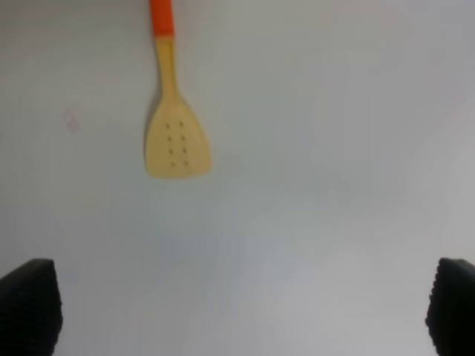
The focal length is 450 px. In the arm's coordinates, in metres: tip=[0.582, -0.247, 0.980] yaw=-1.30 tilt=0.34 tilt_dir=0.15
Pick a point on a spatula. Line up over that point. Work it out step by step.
Spatula: at (174, 111)
Going straight down, the gripper lands at: (220, 200)
Error right in the image ≈ -0.033 m
Error up in the image ≈ 0.066 m
Image right, in the arm's axes = (cos(yaw), sin(yaw)) = (cos(-1.30), sin(-1.30)) = (0.267, -0.964)
Image up, in the arm's axes = (-sin(yaw), cos(yaw)) = (0.964, 0.267)
Move = error right * image right + error up * image up = -0.033 * (0.267, -0.964) + 0.066 * (0.964, 0.267) = (0.055, 0.049) m
Target = tip + move = (0.582, -0.247) + (0.055, 0.049) = (0.637, -0.198) m
Length of the move = sqrt(0.055^2 + 0.049^2) = 0.074 m
Lined up already (within 0.02 m)? 0.074 >= 0.02, so no
